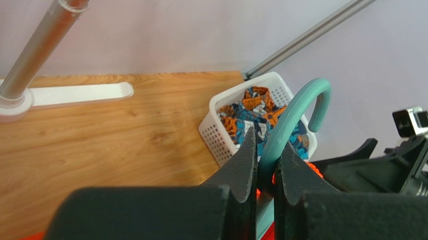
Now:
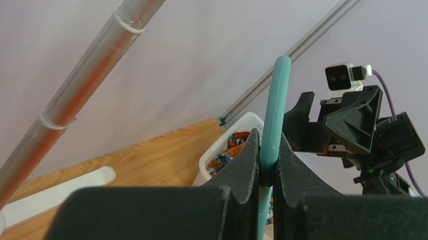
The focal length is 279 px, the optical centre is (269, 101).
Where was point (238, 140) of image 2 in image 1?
[255, 93]
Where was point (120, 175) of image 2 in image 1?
[138, 95]
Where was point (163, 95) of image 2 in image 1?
[187, 27]
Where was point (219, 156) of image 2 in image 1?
[233, 104]
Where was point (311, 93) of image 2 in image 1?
moved
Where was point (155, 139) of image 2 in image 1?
[178, 74]
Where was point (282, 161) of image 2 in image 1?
on the gripper
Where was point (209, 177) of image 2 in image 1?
[216, 116]
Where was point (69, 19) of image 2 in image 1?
out of view
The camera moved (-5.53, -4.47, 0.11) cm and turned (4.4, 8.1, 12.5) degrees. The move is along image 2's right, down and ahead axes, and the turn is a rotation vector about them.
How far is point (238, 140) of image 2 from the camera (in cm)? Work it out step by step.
Match in image 1: (255, 93)
Lens distortion: small
With the camera's turn undone = (255, 93) rotated by (-4.4, -8.1, -12.5) degrees = (216, 122)
Shift in x = 216 - 238 = -22 px
Pixels from centre = 216 - 269 = -53 px
Depth = (focal length · move right - pixels from centre · move ahead) / shift = (279 · (-5.53) - (-53) · 0.11) / (-22) = (-1542.87 - (-5.83)) / (-22) = -1537.04 / (-22) = 69.9 cm
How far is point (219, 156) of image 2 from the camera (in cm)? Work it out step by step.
Match in image 1: (233, 104)
Lens distortion: small
With the camera's turn undone = (233, 104) rotated by (-4.4, -8.1, -12.5) degrees = (196, 138)
Shift in x = 196 - 219 = -23 px
Pixels from centre = 196 - 269 = -73 px
Depth = (focal length · move right - pixels from centre · move ahead) / shift = (279 · (-5.53) - (-73) · 0.11) / (-23) = (-1542.87 - (-8.03)) / (-23) = -1534.84 / (-23) = 66.7 cm
